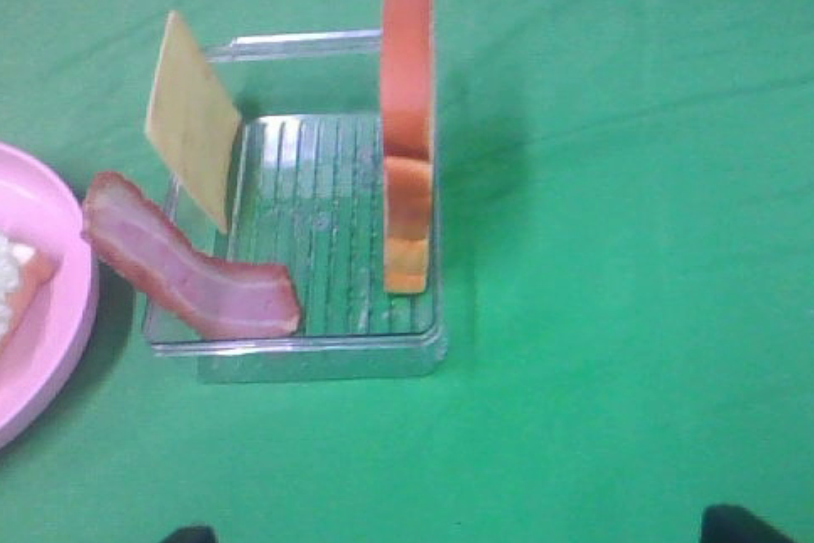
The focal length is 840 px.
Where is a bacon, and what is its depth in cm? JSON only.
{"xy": [224, 298], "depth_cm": 40.5}
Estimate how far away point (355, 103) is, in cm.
47.8
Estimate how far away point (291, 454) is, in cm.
38.5
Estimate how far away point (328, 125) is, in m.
0.47
